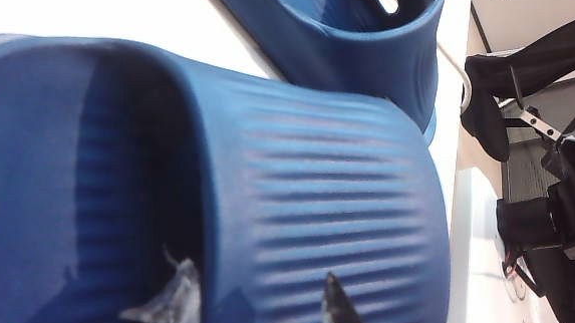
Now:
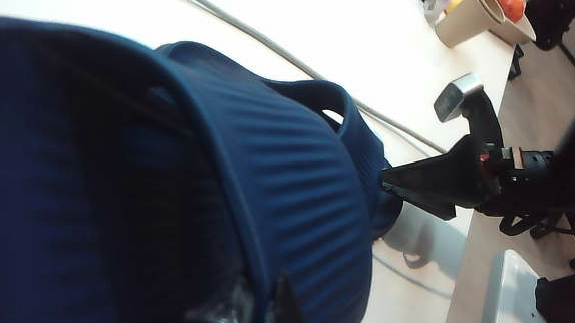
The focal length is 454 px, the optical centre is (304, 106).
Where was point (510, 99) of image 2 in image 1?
hidden
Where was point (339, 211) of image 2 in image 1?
moved
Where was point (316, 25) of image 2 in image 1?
out of view
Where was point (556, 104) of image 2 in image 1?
hidden
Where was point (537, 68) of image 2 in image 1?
out of view
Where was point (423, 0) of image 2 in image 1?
out of view
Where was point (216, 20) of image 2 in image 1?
out of view
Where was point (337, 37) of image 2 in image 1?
out of view
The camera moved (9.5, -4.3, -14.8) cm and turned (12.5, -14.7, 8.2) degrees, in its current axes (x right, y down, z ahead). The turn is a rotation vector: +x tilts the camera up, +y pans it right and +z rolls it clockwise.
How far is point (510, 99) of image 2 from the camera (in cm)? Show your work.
In image 1: hidden, so can't triangulate
Depth ≈ 280.6 cm
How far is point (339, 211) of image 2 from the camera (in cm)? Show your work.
In image 1: it moved, so can't triangulate
Depth ≈ 13.2 cm
